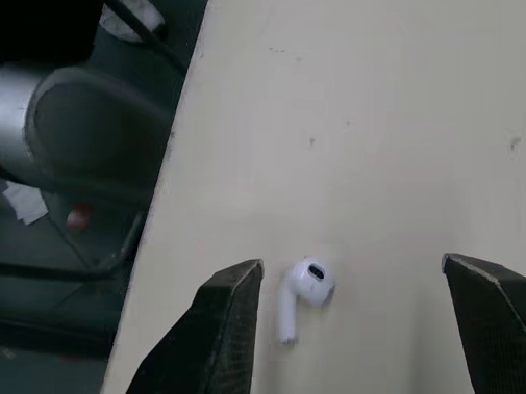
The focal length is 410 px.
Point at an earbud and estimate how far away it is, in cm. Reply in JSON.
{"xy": [305, 286], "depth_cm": 14.7}
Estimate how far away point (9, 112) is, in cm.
26.3
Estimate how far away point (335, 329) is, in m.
0.154
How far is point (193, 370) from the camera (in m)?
0.061
